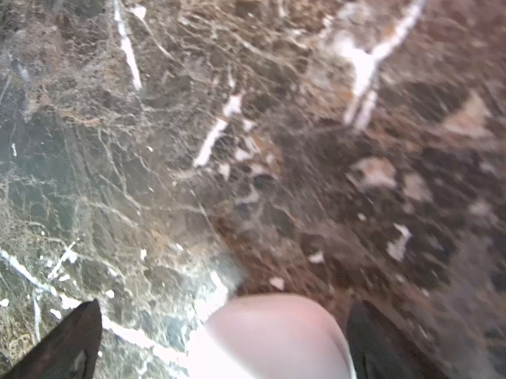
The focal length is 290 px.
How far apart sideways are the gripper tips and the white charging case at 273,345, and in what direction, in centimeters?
1.9 cm right
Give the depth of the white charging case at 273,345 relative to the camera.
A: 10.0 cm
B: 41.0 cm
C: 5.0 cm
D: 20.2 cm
A: 10.0 cm
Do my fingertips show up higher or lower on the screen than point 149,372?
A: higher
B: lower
A: higher
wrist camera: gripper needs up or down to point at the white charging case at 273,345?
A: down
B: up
A: down
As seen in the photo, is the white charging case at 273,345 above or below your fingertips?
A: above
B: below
B: below
